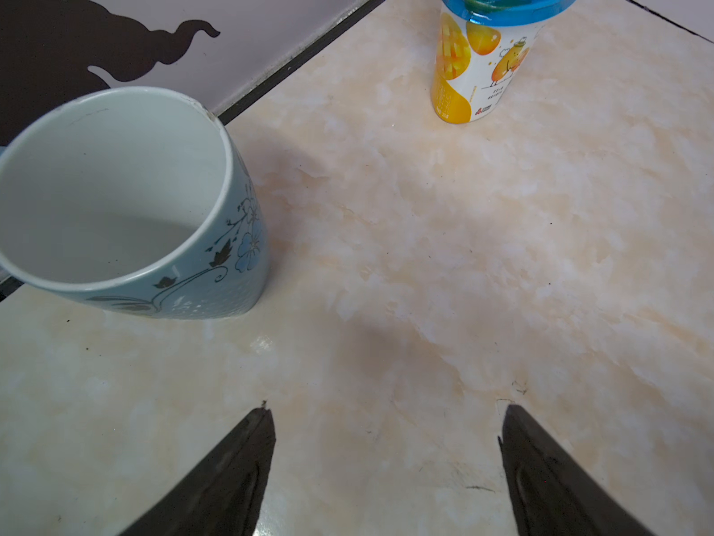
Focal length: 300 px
Estimate how far the point at (x=276, y=42) lies from the point at (x=691, y=469) in the physical scene. About 47.2cm
Give the 3D distance separating the point at (x=55, y=457) and the point at (x=559, y=215). About 35.3cm
depth of the point at (x=55, y=457) About 17.8cm
Report the depth value at the point at (x=559, y=215). About 22.5cm
What's the length of the vector from the point at (x=336, y=34) to the point at (x=407, y=276)? About 25.3cm
